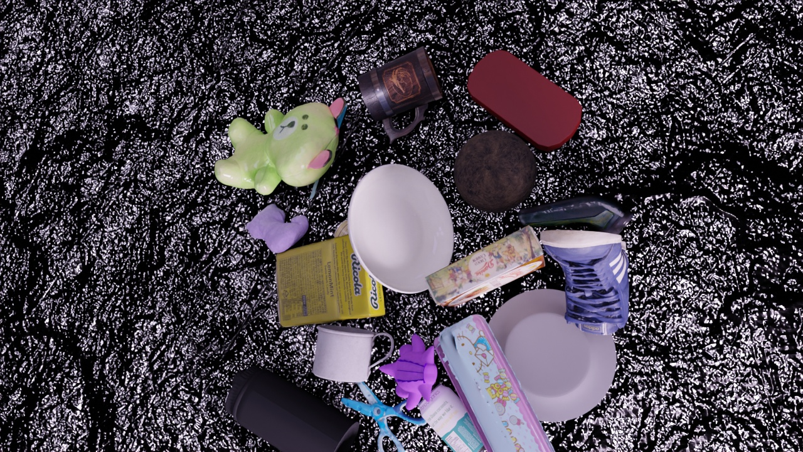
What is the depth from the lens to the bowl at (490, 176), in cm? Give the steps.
Opposite edges: (453, 172), (536, 172)
Real size parallel to the image plane ≈ 12.0 cm
Size in pixels = 536 - 453 = 83 px
Focal length ≈ 580 px
Depth = focal length * real size / size in pixels = 580 * 12.0 / 83 = 83.9 cm
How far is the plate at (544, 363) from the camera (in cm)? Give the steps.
Opposite edges: (528, 291), (589, 410)
Real size parallel to the image plane ≈ 18.4 cm
Size in pixels = sqrt((589 - 528)^2 + (410 - 291)^2) = 134 px
Depth = focal length * real size / size in pixels = 580 * 18.4 / 134 = 79.6 cm
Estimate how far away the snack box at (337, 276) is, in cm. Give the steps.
Opposite edges: (278, 300), (383, 286)
Real size parallel to the image plane ≈ 15.4 cm
Size in pixels = sqrt((383 - 278)^2 + (300 - 286)^2) = 106 px
Depth = focal length * real size / size in pixels = 580 * 15.4 / 106 = 84.3 cm
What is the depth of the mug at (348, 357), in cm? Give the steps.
Opposite edges: (314, 353), (392, 353)
Real size parallel to the image plane ≈ 11.1 cm
Size in pixels = 392 - 314 = 78 px
Depth = focal length * real size / size in pixels = 580 * 11.1 / 78 = 82.5 cm
